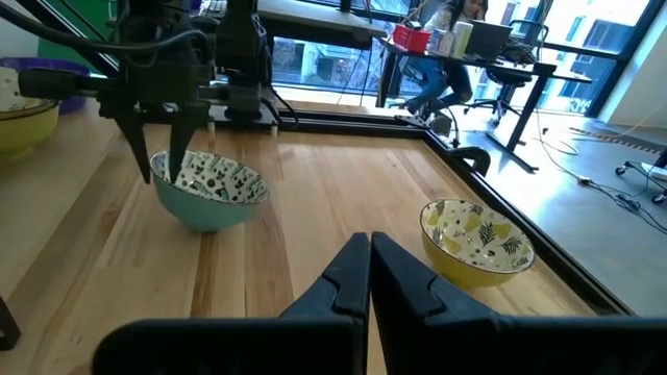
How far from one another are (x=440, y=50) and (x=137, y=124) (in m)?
2.323

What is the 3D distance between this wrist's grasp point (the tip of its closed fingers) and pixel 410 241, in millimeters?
319

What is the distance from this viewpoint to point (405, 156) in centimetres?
62.1

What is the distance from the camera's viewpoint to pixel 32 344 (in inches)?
9.42

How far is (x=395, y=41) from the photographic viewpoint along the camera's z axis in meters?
2.299

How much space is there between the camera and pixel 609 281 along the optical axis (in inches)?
69.06

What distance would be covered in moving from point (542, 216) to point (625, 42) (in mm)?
3357

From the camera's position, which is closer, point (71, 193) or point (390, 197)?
point (71, 193)

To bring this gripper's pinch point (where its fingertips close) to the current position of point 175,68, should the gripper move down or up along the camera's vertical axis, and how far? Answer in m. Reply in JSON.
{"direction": "up", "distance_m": 0.108}

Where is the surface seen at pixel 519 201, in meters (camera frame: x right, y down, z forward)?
(1.256, 0.076, 2.360)

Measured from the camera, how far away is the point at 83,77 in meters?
0.274

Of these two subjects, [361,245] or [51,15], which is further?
[51,15]

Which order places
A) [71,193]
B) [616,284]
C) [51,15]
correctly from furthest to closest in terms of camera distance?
[616,284] > [51,15] > [71,193]

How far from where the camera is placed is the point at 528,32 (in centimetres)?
352.3

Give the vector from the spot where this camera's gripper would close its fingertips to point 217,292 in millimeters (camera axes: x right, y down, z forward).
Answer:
(-121, 73, 195)

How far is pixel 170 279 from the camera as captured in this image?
30.7cm

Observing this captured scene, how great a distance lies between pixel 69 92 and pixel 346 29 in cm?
89.0

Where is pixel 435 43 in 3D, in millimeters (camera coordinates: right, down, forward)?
(640, -989, 2267)

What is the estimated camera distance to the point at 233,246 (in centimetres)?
35.7

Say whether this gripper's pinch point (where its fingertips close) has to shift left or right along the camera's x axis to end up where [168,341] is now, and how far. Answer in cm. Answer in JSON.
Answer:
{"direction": "left", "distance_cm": 2.8}

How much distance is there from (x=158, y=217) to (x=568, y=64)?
5058mm

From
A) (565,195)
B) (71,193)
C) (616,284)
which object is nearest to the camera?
(71,193)

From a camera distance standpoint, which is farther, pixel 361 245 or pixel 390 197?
pixel 390 197

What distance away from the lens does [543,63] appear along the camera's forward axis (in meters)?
2.629

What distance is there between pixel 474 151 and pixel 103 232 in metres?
0.565

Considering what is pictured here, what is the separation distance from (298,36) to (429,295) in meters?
1.067

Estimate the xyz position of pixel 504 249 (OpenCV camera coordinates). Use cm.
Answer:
(18.6, 6.6, 38.0)
